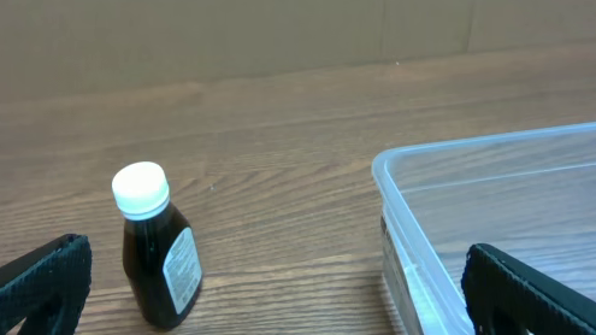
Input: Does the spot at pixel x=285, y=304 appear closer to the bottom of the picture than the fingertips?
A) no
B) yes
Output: B) yes
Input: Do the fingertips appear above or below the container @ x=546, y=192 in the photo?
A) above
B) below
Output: B) below
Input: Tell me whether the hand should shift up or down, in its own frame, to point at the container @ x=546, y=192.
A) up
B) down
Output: B) down
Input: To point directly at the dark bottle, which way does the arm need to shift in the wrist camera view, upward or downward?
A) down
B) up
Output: A) down
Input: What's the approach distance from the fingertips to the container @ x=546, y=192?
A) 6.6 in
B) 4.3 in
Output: A) 6.6 in
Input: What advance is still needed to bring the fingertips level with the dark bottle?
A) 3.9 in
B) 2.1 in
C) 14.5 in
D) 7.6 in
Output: A) 3.9 in
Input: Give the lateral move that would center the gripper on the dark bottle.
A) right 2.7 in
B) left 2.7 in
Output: B) left 2.7 in
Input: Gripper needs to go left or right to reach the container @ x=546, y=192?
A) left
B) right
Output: B) right
